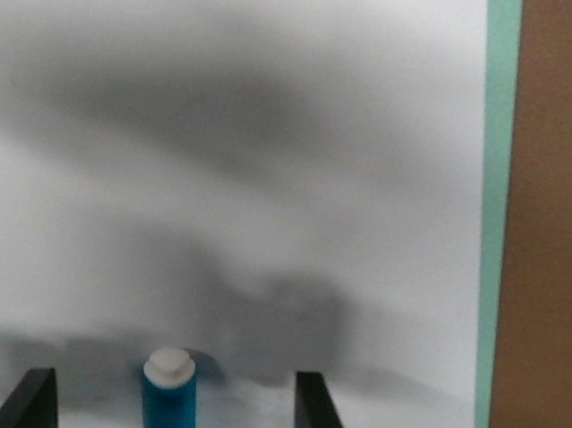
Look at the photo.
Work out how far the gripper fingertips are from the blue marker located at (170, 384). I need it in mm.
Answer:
5 millimeters
